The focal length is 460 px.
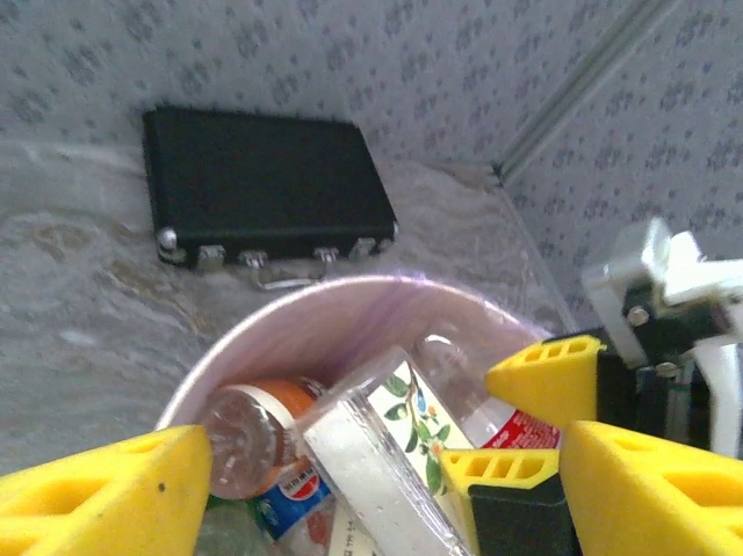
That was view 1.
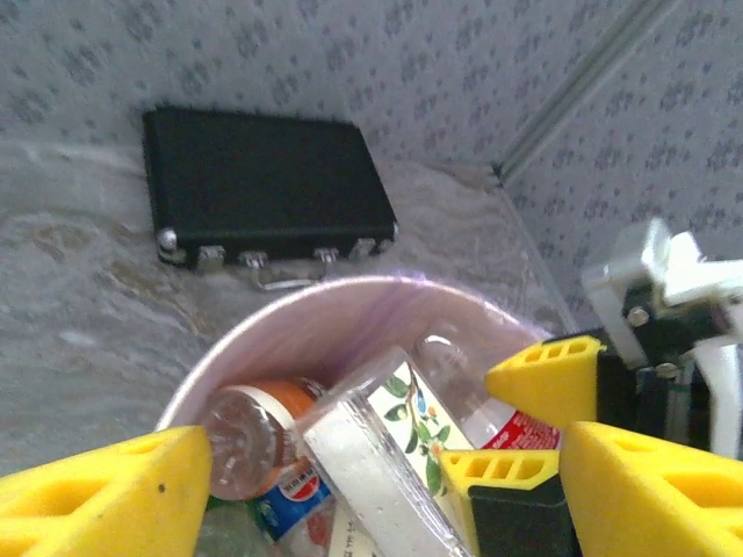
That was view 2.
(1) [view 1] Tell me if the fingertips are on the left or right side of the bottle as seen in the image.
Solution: right
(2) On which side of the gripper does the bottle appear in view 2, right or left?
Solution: left
